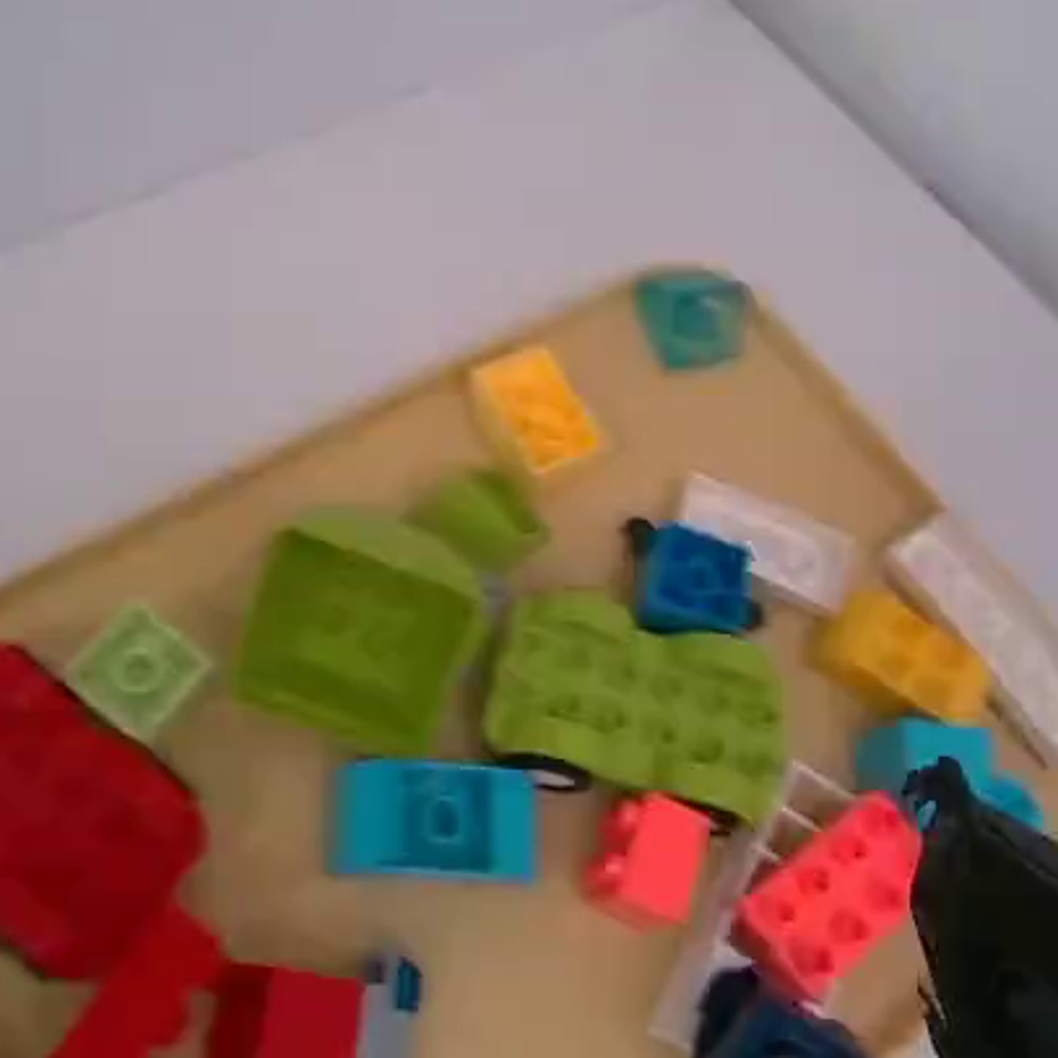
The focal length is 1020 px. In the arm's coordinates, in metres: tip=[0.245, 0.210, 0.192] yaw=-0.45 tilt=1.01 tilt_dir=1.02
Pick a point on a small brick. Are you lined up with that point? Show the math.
Small brick: pixel (539, 412)
Spot straight below the gripper: (299, 1010)
Error right in the picture ≈ 0.075 m
Error up in the picture ≈ 0.195 m
Picture right, in the arm's axes = (cos(yaw), sin(yaw)) = (cos(-0.45), sin(-0.45)) = (0.900, -0.435)
Picture up, in the arm's axes = (-sin(yaw), cos(yaw)) = (0.435, 0.900)
Move = error right × picture right + error up × picture up = 0.075 × (0.900, -0.435) + 0.195 × (0.435, 0.900) = (0.152, 0.143) m
Goal = tip + move = (0.245, 0.210) + (0.152, 0.143) = (0.397, 0.353) m
Length of the move = √(0.152² + 0.143²) = 0.209 m
Lined up (within 0.02 m)? 0.209 ≥ 0.02, so no
